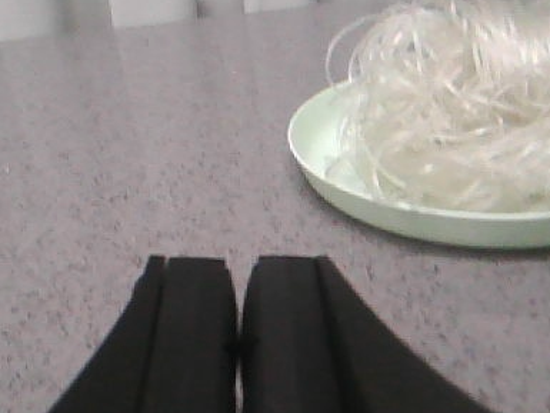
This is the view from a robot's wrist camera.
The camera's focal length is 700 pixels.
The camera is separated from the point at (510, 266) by 27.4 centimetres.
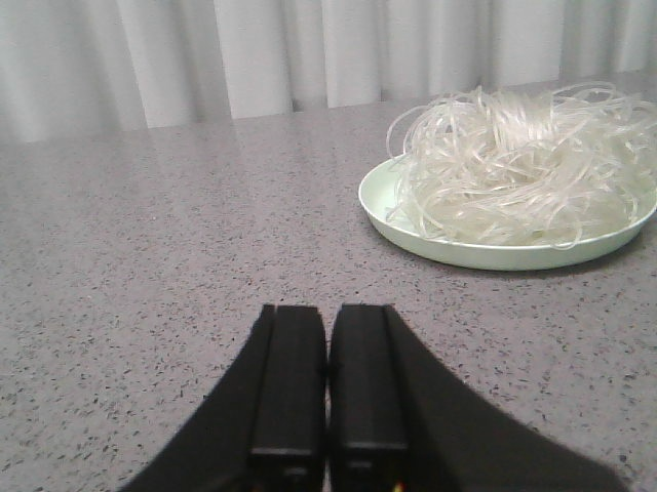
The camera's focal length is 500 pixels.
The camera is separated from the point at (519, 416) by 18.9 centimetres.
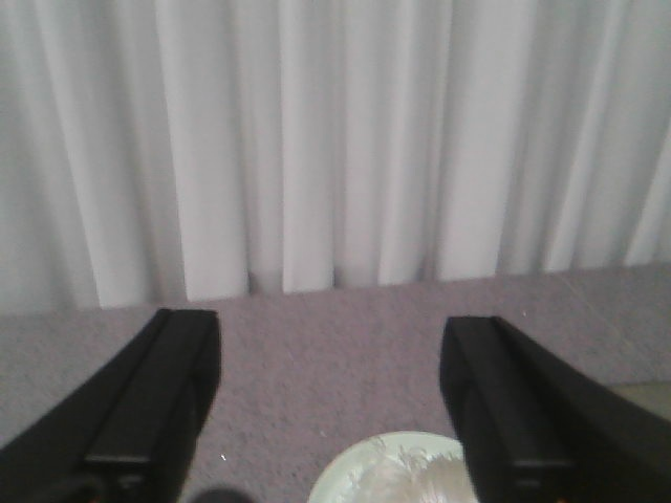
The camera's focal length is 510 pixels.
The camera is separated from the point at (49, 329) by 66.2 centimetres.
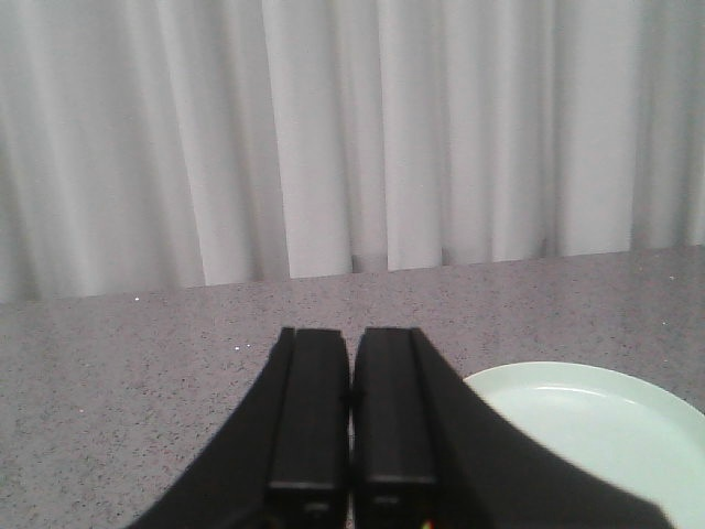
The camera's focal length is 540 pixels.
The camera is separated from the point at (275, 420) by 8.1 centimetres.
